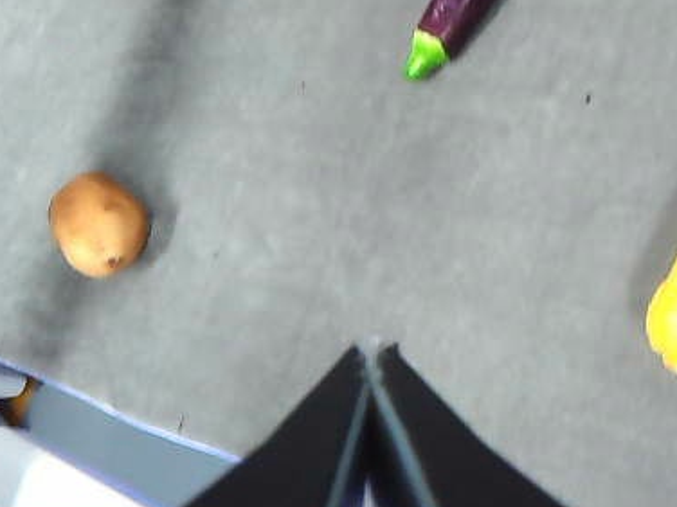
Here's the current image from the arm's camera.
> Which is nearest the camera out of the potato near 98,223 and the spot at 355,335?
Going with the spot at 355,335.
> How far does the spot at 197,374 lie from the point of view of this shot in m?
Estimated at 0.557 m.
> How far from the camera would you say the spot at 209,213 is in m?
0.597 m from the camera.
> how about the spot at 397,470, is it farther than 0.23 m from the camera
no
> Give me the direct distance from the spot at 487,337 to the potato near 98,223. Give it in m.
Approximately 0.294 m.
